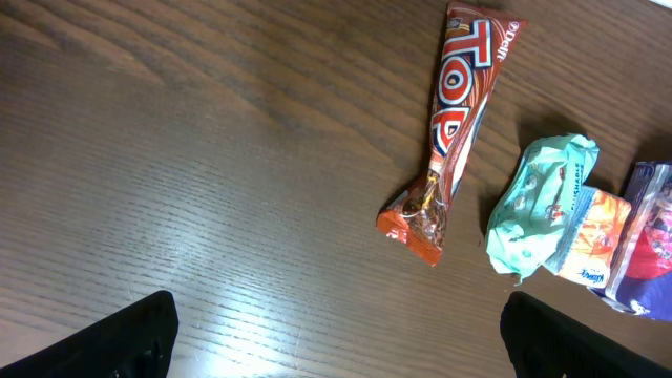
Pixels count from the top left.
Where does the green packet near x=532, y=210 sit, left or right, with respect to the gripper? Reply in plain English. Should be right.
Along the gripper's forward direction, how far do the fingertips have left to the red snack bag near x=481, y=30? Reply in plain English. The red snack bag near x=481, y=30: 16.2 centimeters.
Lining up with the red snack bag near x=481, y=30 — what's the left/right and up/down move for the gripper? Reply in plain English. Just 8.8 centimeters to the right and 6.8 centimeters up.
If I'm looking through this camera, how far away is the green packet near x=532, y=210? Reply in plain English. Roughly 24.2 centimeters.
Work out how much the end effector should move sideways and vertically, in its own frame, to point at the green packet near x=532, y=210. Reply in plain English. In the gripper's own frame, pointing the fingers straight at the green packet near x=532, y=210 calls for a shift of 13.8 centimeters to the right and 4.8 centimeters down.
